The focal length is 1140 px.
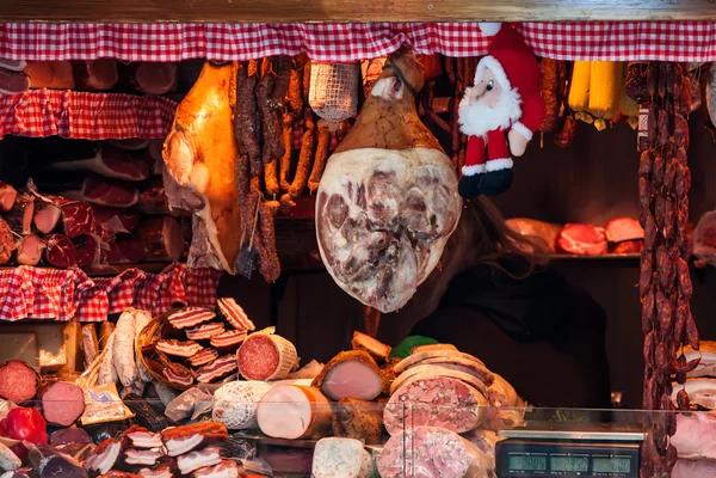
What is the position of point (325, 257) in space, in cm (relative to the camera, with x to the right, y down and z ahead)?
(-16, 9, 562)

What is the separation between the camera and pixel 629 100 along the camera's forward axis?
604 centimetres

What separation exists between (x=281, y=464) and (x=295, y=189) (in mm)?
1737

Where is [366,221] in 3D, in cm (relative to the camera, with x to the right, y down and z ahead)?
(4, -8, 546)

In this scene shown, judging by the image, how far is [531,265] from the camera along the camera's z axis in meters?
8.55

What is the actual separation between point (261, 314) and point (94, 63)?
234cm

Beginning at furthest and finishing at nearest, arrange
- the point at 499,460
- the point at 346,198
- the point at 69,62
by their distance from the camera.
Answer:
the point at 69,62 → the point at 346,198 → the point at 499,460

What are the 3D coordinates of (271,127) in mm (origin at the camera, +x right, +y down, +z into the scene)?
(-454, -585, 5961)

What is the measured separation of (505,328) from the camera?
8.50 meters

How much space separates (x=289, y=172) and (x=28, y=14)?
1.90 m

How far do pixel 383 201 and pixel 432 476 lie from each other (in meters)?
1.38

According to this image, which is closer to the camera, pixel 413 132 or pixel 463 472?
pixel 463 472

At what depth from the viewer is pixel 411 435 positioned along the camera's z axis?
4742mm

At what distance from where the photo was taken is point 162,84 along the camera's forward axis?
26.4ft

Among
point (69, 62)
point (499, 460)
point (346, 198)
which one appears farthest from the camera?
point (69, 62)

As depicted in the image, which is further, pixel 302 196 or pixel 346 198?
pixel 302 196

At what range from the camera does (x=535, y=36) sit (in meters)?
5.21

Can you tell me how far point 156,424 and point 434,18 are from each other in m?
2.13

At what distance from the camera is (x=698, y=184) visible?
855 cm

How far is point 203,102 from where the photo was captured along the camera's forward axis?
636 cm

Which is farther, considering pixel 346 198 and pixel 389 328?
pixel 389 328

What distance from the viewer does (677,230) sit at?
5406 millimetres

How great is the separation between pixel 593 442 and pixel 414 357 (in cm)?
163
